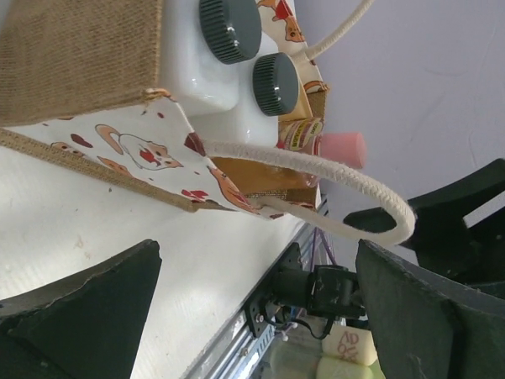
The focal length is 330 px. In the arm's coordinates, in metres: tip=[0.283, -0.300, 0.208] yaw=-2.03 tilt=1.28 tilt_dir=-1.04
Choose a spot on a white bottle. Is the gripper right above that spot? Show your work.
White bottle: pixel (210, 35)
Spot straight below the gripper: (39, 235)
Offset right in the picture ~ -0.017 m, after correcting for the viewing angle (in raw pixels, the point is right of the landing spot)
Offset up in the picture ~ 0.094 m
Picture right, in the arm's axes = (cos(yaw), sin(yaw)) = (cos(-2.03), sin(-2.03)) = (-0.443, -0.896)
Picture up, in the arm's axes = (-sin(yaw), cos(yaw)) = (0.896, -0.443)
Move = offset right * picture right + offset up * picture up = -0.017 * (-0.443, -0.896) + 0.094 * (0.896, -0.443) = (0.092, -0.026) m
Goal = tip + move = (0.283, -0.300) + (0.092, -0.026) = (0.375, -0.326) m
Length of the move = sqrt(0.092**2 + (-0.026)**2) = 0.096 m
Lined up (within 0.02 m)? 0.096 >= 0.02, so no
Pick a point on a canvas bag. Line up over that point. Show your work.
Canvas bag: pixel (74, 75)
Spot straight below the gripper: (39, 235)
Offset right in the picture ~ -0.032 m, after correcting for the viewing angle (in raw pixels, the point is right of the landing spot)
Offset up in the picture ~ 0.088 m
Picture right, in the arm's axes = (cos(yaw), sin(yaw)) = (cos(-2.03), sin(-2.03)) = (-0.443, -0.896)
Picture up, in the arm's axes = (-sin(yaw), cos(yaw)) = (0.896, -0.443)
Move = offset right * picture right + offset up * picture up = -0.032 * (-0.443, -0.896) + 0.088 * (0.896, -0.443) = (0.093, -0.010) m
Goal = tip + move = (0.283, -0.300) + (0.093, -0.010) = (0.376, -0.310) m
Length of the move = sqrt(0.093**2 + (-0.010)**2) = 0.094 m
Lined up already (within 0.02 m)? 0.094 >= 0.02, so no
